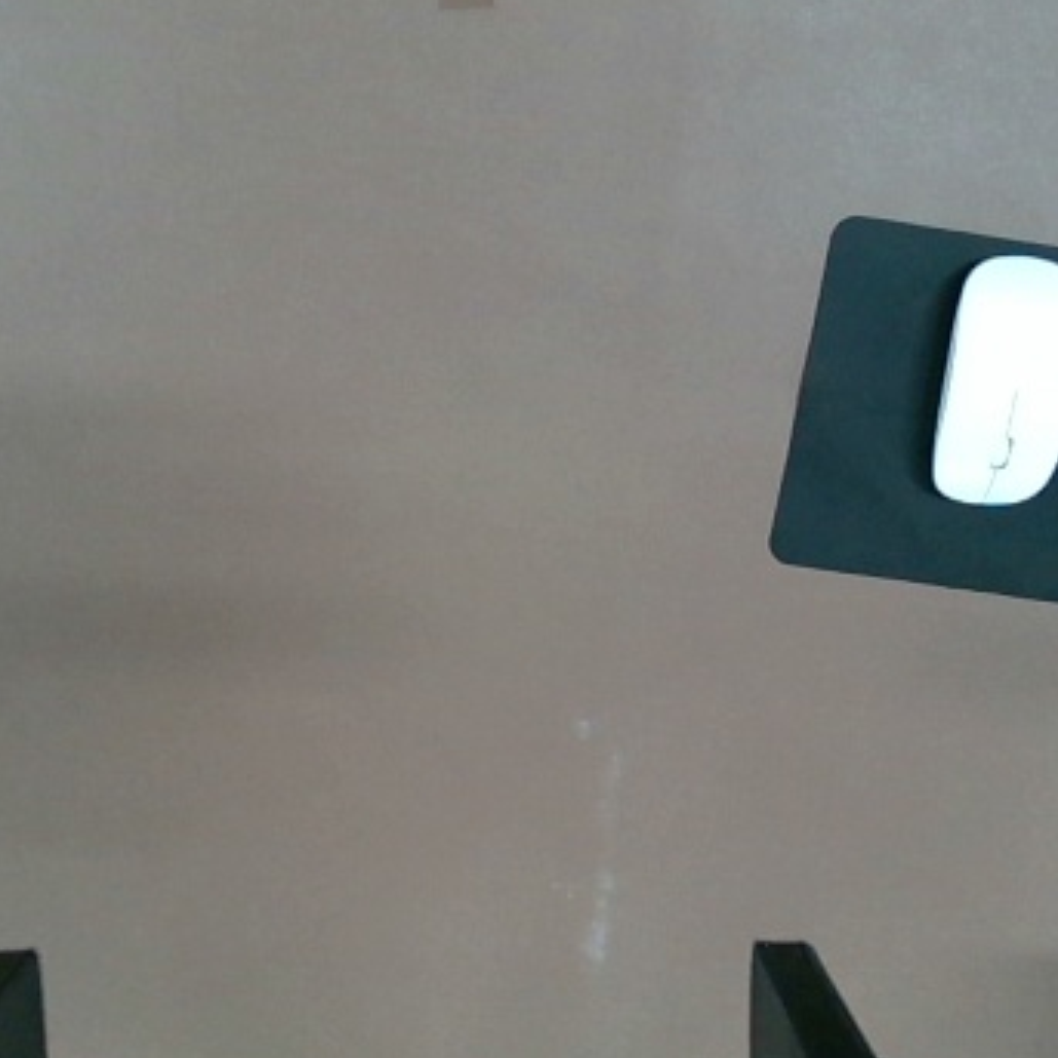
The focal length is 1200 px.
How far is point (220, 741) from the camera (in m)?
0.596
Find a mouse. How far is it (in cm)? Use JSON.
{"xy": [1013, 371], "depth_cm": 52.4}
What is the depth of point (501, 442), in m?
0.559
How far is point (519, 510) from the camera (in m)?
0.567
